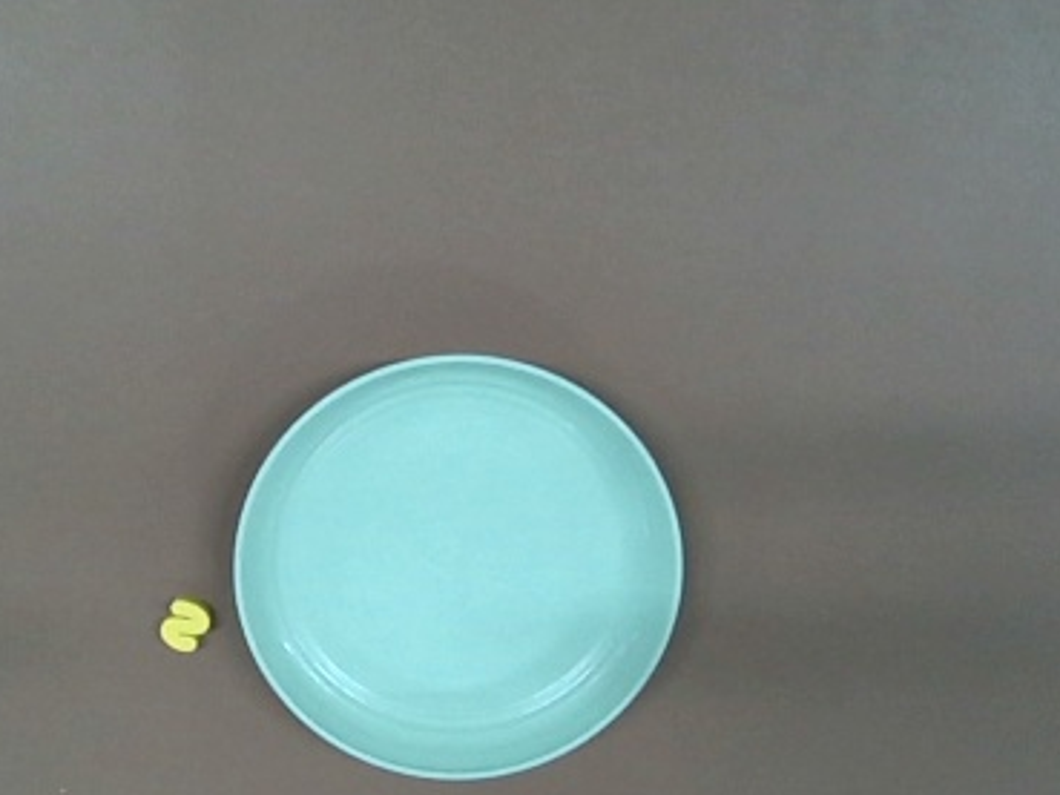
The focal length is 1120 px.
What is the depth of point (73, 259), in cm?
48.0
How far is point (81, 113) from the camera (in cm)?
46.2
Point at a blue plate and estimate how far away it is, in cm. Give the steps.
Location: (461, 541)
Opposite edges: (236, 568), (682, 568)
Size in pixels = 682 - 236 = 446 px
True size ≈ 19.8 cm
Distance from the camera = focal length * true size / size in pixels = 1120 * 19.8 / 446 = 49.7 cm
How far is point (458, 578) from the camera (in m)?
0.515
